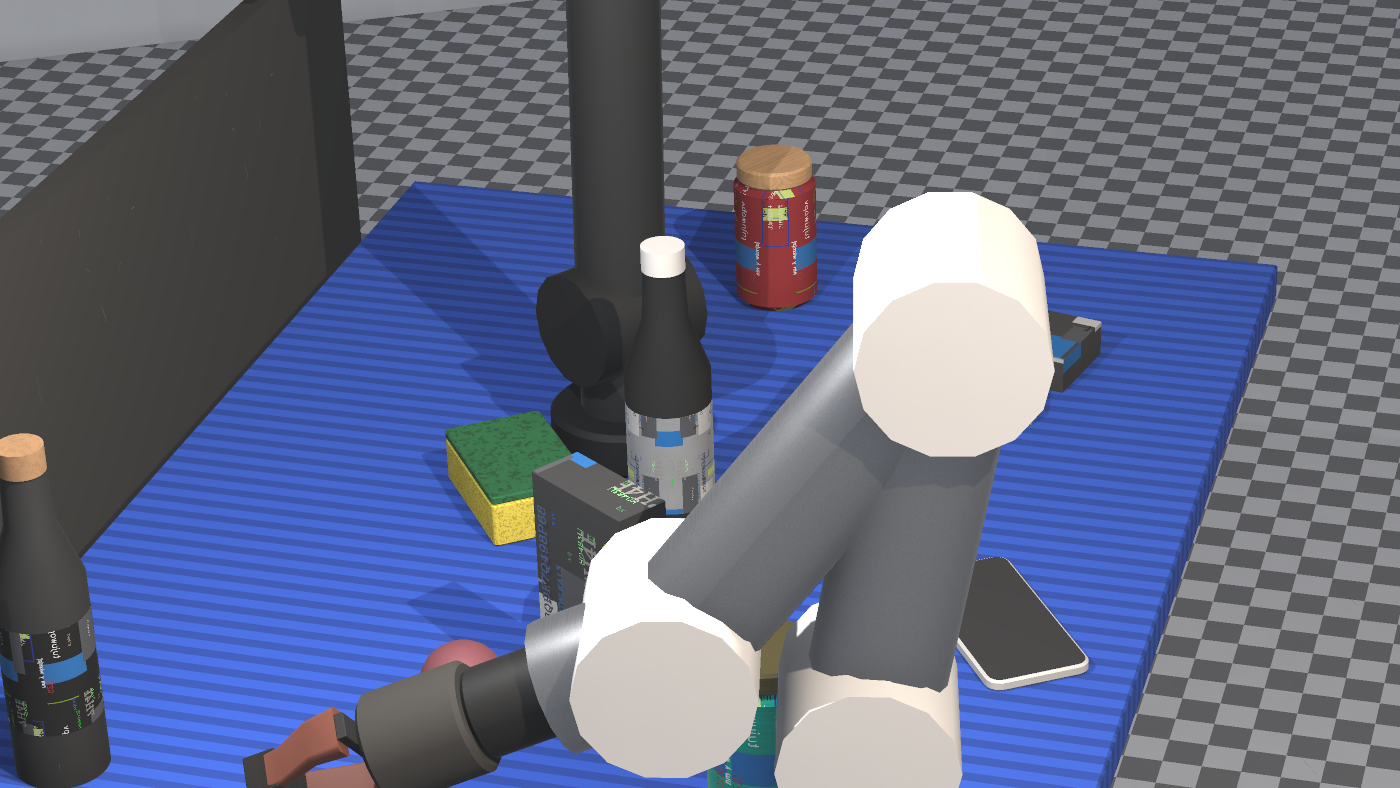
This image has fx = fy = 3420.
Edge to edge, the jar located at 775,227 spans 0.06 m.
The longest side of the jar located at 775,227 is approximately 0.13 m.
